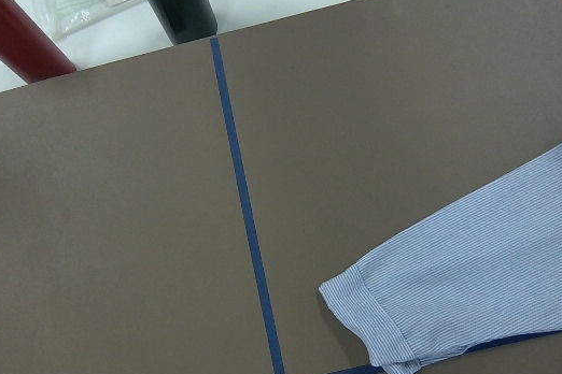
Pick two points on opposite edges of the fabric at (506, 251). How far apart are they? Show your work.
Actual span ≈ 14.6 cm
Endpoints: (477, 192), (546, 331)
Apparent span = sqrt((546 - 477)^2 + (331 - 192)^2) = 155 px
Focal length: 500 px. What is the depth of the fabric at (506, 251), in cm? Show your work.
Distance from the camera = focal length * actual span / apparent span = 500 * 14.6 / 155 = 47.1 cm
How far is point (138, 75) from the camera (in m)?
0.579
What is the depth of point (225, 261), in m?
0.510
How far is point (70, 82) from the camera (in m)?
0.586
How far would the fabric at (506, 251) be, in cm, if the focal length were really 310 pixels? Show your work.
Distance from the camera = focal length * actual span / apparent span = 310 * 14.6 / 155 = 29.2 cm
